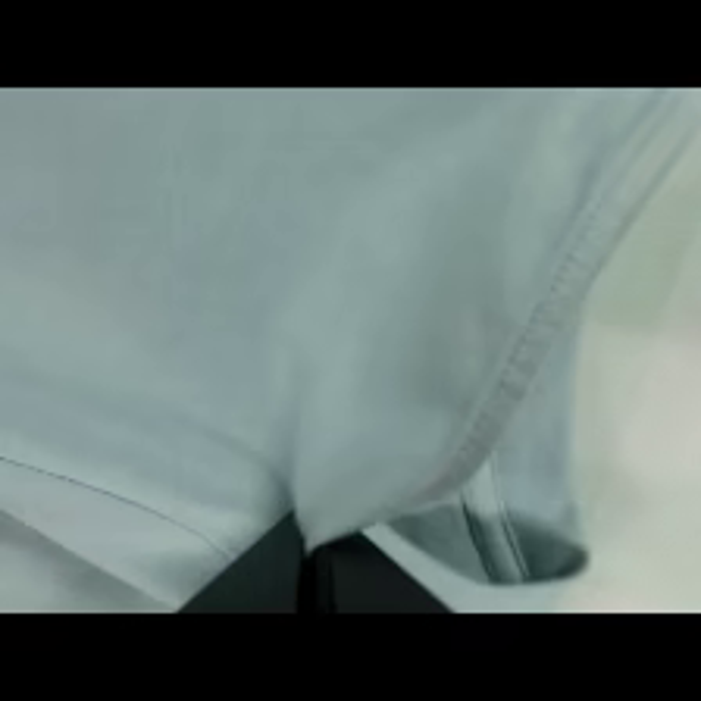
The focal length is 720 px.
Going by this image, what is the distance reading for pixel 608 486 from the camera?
21.6cm

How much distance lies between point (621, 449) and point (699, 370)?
3.0 centimetres

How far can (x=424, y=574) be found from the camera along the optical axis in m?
0.226

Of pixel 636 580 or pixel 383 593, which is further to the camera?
pixel 636 580

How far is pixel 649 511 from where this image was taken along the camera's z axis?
216 mm

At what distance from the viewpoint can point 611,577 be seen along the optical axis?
222 millimetres

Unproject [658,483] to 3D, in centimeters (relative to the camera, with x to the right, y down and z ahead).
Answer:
(10.5, 2.8, 21.4)

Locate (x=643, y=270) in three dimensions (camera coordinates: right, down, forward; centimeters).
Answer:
(9.5, -3.3, 20.1)

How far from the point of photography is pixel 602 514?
218mm

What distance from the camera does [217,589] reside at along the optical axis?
0.460 ft

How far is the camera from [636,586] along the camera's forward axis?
0.718ft

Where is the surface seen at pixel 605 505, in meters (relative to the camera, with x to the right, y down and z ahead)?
(0.091, 0.035, 0.217)

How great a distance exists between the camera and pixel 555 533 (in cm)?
22.0

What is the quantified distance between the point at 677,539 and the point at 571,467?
0.037m

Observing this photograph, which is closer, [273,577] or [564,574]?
[273,577]

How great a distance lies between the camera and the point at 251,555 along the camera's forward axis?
159 millimetres

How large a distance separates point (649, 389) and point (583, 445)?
0.96 inches

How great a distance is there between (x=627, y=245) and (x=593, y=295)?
16mm
